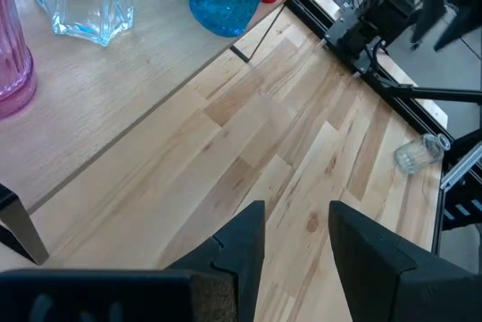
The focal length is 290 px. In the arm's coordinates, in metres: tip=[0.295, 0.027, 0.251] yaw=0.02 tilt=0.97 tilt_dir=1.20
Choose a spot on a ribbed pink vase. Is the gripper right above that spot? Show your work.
Ribbed pink vase: pixel (12, 81)
Spot straight below the gripper: (166, 289)
Error right in the image ≈ -0.133 m
Error up in the image ≈ 0.084 m
Image right, in the arm's axes = (cos(yaw), sin(yaw)) = (cos(0.02), sin(0.02)) = (1.000, 0.020)
Image up, in the arm's axes = (-sin(yaw), cos(yaw)) = (-0.020, 1.000)
Move = error right × image right + error up × image up = -0.133 × (1.000, 0.020) + 0.084 × (-0.020, 1.000) = (-0.135, 0.081) m
New position = tip + move = (0.295, 0.027) + (-0.135, 0.081) = (0.160, 0.108) m
Distance to move = √((-0.135)² + 0.081²) = 0.157 m
Lined up (within 0.02 m)? 0.157 ≥ 0.02, so no
